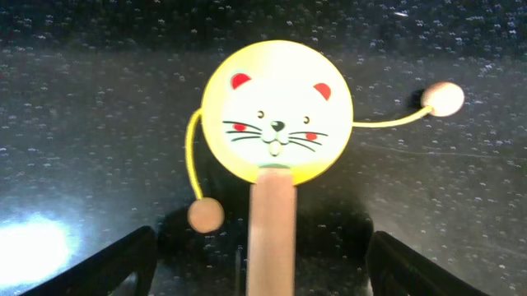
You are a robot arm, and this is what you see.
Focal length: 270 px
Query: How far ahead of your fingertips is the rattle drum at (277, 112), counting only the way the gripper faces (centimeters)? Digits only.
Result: 1.1
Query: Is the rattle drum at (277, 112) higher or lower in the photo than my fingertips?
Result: higher
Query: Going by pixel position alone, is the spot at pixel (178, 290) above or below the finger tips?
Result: below
